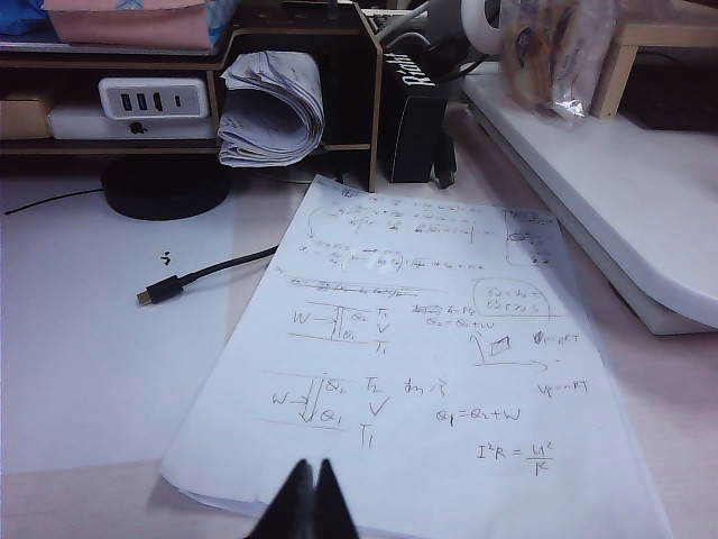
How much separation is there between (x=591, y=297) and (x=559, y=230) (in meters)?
0.087

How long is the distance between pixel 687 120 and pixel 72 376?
52.6 cm

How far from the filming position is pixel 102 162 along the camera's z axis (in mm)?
479

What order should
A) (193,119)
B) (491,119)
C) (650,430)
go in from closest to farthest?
(650,430)
(193,119)
(491,119)

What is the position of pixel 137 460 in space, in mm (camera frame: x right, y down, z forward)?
(-105, 89, 235)

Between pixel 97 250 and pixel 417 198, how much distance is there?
10.31 inches

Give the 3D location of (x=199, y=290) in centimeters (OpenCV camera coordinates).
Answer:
(-11.0, 1.5, 33.7)

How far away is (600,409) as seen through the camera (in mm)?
275

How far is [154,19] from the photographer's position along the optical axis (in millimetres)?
353

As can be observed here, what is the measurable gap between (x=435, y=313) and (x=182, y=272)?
6.90 inches

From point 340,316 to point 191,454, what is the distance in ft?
0.398

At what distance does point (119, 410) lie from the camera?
0.257 meters

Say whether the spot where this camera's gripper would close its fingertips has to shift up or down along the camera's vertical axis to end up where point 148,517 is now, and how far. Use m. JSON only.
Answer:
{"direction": "down", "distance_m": 0.067}

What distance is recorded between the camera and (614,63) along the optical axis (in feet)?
1.489

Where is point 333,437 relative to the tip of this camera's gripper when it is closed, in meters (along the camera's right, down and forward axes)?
(-0.007, 0.046, 0.154)

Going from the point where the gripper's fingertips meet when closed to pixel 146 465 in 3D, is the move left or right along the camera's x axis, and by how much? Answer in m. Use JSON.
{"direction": "left", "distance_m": 0.091}

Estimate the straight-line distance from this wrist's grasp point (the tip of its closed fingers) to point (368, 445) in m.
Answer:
0.159

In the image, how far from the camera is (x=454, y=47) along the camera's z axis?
23.52 inches

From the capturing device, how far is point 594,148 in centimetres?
43.2

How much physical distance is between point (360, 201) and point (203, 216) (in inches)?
5.22

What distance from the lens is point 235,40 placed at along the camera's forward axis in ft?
1.505

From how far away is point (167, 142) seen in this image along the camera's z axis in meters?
0.418

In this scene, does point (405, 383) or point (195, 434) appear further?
point (405, 383)

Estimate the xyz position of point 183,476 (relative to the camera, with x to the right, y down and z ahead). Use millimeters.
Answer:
(-81, 92, 227)

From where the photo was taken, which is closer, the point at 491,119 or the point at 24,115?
the point at 24,115

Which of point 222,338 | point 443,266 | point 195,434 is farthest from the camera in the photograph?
point 443,266

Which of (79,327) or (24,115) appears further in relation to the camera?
(24,115)
